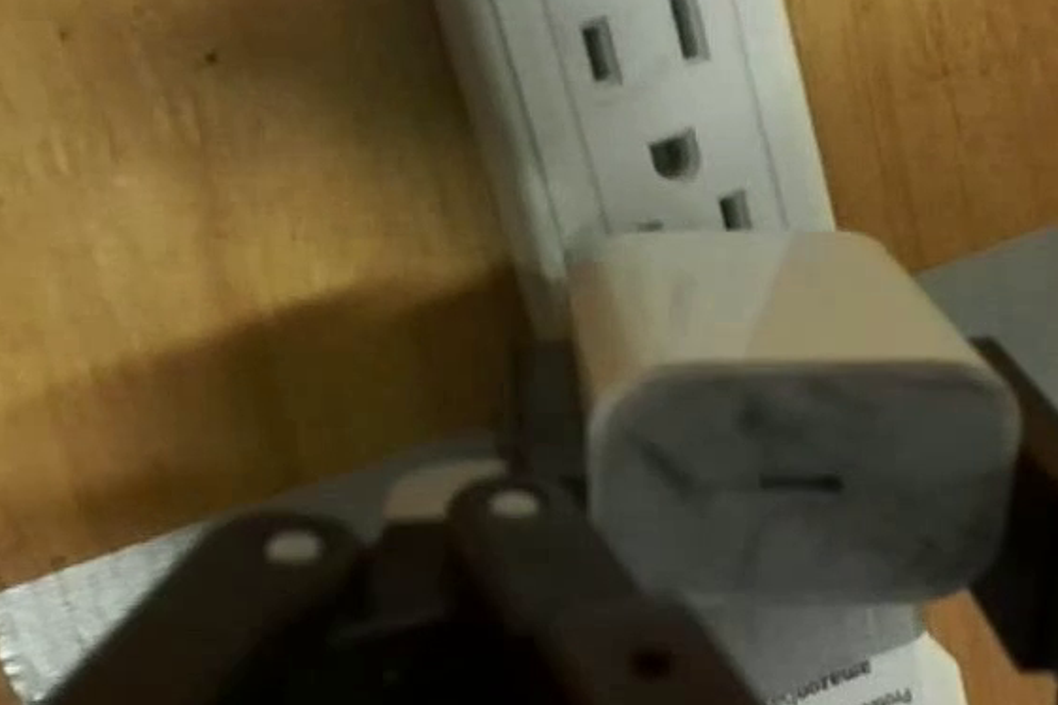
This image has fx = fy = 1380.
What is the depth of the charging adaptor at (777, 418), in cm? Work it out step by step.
Actual size ≈ 4.3 cm
Endpoints: (586, 420), (1020, 416)
Size in the image = sqrt((1020 - 586)^2 + (420 - 416)^2) = 434 px
Distance from the camera = focal length * actual size / size in the image = 1380 * 4.3 / 434 = 13.7 cm
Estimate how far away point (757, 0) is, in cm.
18.9
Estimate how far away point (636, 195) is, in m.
0.190
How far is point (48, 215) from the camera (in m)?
0.200
